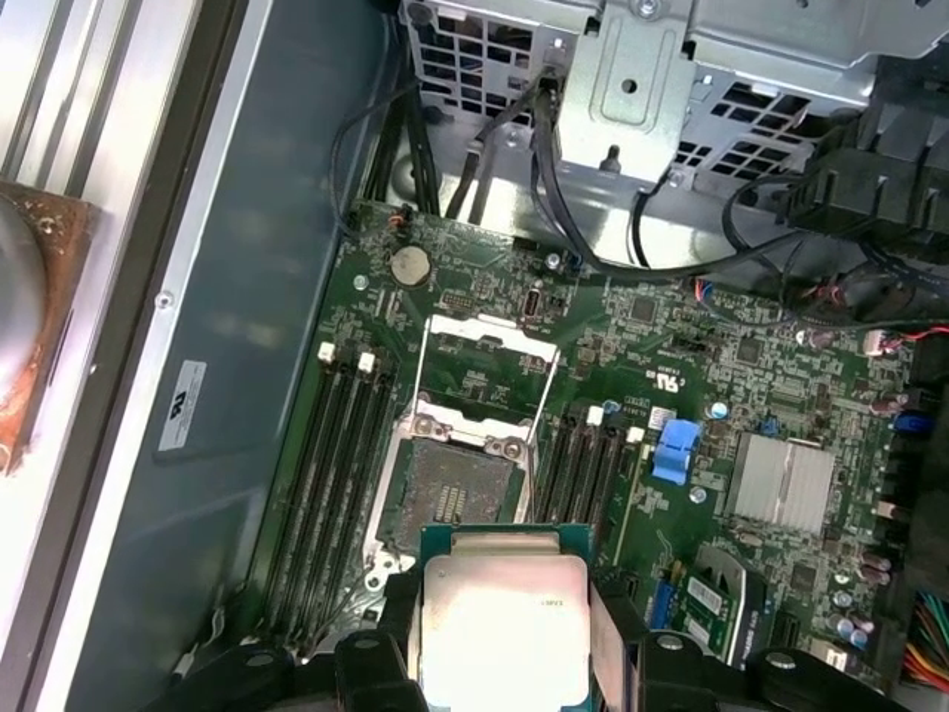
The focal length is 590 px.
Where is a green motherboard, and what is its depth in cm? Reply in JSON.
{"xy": [644, 359], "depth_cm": 30.4}
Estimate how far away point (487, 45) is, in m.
0.258
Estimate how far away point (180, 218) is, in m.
0.157
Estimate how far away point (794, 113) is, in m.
0.248
